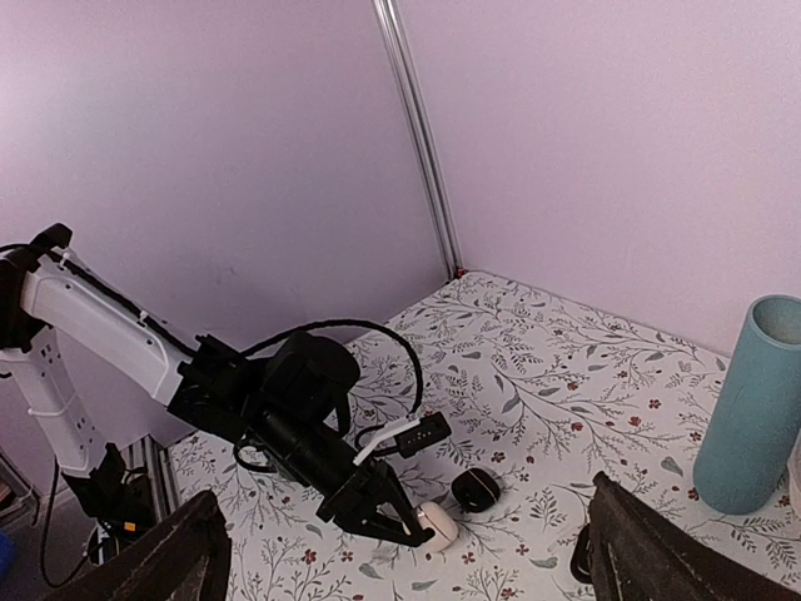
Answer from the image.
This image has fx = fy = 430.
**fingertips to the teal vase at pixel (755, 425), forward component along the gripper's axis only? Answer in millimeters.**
120 millimeters

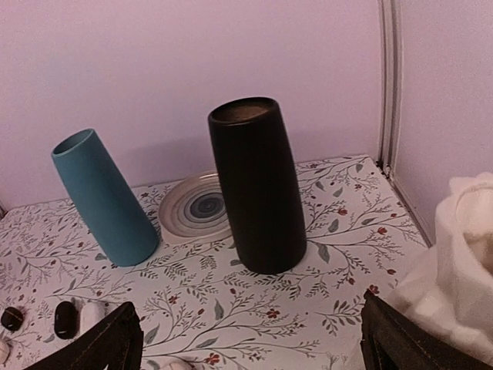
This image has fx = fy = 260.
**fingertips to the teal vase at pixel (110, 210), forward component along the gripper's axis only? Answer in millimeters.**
217 millimeters

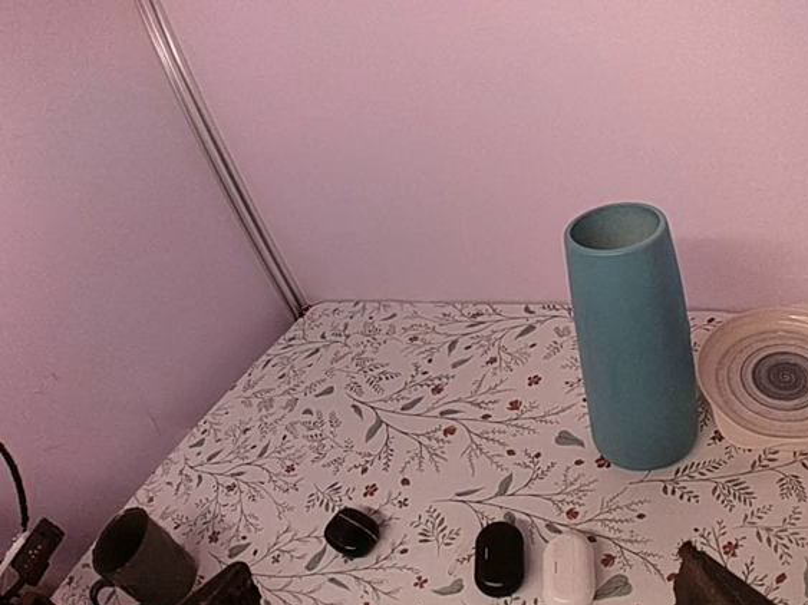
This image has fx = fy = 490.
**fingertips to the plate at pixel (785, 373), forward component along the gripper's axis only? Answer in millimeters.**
287 millimeters

